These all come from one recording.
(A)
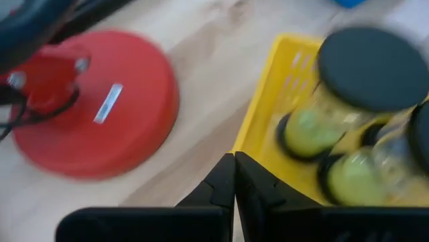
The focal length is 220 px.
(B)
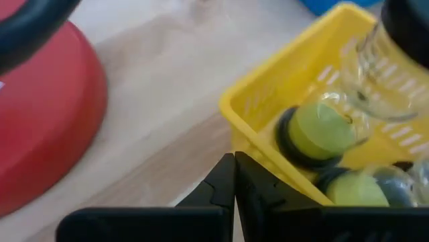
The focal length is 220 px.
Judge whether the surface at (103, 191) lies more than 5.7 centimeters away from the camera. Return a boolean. true
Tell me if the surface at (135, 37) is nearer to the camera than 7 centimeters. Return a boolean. false
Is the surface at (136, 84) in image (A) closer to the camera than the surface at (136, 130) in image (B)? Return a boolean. false
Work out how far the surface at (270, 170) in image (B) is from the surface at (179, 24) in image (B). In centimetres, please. around 14.4 centimeters
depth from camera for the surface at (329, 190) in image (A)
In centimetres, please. around 14.9 centimeters
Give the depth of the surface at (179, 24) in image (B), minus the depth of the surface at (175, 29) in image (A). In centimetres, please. -6.0 centimeters
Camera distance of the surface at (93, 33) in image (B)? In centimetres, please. around 16.8 centimeters
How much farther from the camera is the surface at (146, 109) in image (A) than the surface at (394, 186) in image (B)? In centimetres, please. 7.0 centimeters
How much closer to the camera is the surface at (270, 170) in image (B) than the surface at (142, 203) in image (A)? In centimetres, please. 7.3 centimeters
